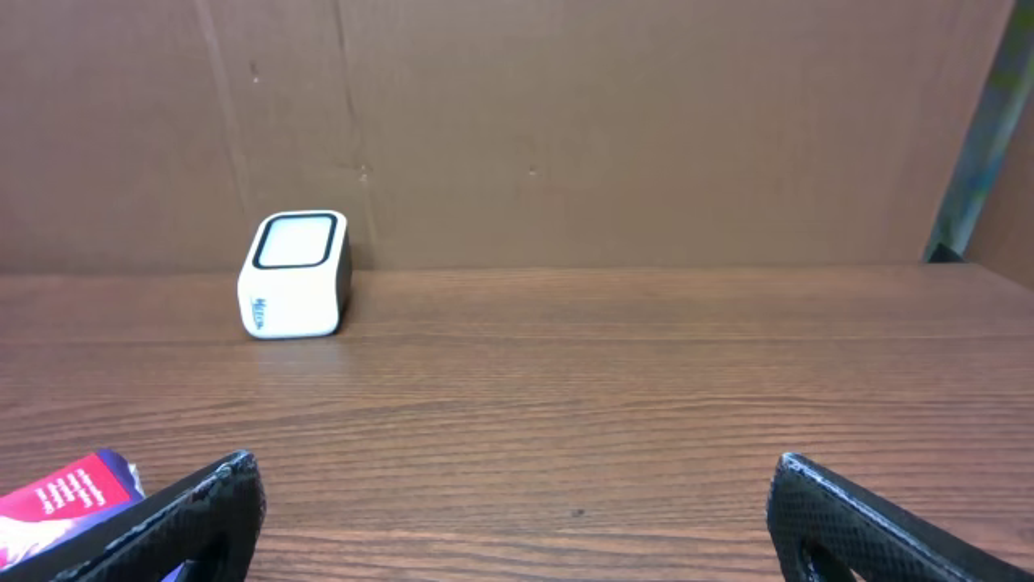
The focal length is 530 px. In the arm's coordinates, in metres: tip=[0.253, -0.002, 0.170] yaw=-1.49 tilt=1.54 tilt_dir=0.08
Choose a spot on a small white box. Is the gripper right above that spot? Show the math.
Small white box: at (296, 274)
Spot straight below the gripper: below the image
Gap right in the image ~ -0.206 m
Gap up in the image ~ 0.368 m
Image right, in the arm's axes = (cos(yaw), sin(yaw)) = (cos(-1.49), sin(-1.49)) = (0.081, -0.997)
Image up, in the arm's axes = (-sin(yaw), cos(yaw)) = (0.997, 0.081)
Move = gap right * image right + gap up * image up = -0.206 * (0.081, -0.997) + 0.368 * (0.997, 0.081) = (0.350, 0.235) m
Goal = tip + move = (0.253, -0.002) + (0.350, 0.235) = (0.603, 0.233) m
Length of the move = sqrt(0.350**2 + 0.235**2) = 0.422 m
Lined up (within 0.02 m)? 0.422 >= 0.02, so no
